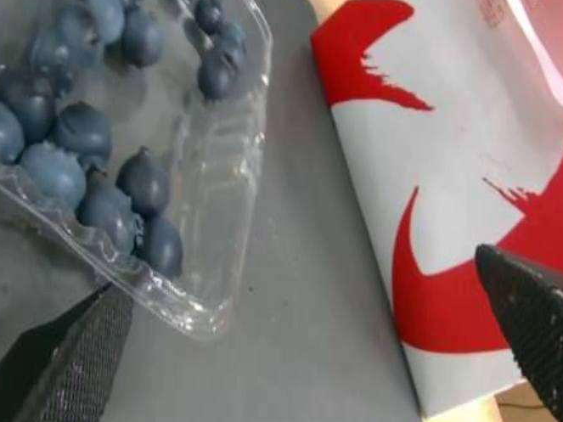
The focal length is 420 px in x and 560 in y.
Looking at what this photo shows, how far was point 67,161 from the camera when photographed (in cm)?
13.2

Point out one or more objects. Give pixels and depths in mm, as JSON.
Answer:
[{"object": "tray", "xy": [208, 174], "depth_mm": 213}]

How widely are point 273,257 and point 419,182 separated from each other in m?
0.151

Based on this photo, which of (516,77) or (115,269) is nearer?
(115,269)

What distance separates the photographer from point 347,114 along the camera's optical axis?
384mm

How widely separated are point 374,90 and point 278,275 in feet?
0.616

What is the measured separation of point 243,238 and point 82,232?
95 millimetres

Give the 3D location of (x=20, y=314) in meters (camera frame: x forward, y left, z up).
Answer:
(0.118, 0.077, -0.023)

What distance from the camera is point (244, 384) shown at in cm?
18.0

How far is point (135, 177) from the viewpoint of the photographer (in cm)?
15.9

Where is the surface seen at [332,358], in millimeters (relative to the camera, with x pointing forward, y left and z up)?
(245, -30, -66)

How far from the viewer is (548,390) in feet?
0.296

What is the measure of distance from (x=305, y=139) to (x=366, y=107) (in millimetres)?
70

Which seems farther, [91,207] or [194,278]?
[194,278]

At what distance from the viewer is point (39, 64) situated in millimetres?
144

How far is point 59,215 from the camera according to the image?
0.126 meters

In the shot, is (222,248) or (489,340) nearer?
(222,248)

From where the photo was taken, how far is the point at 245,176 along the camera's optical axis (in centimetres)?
23.5
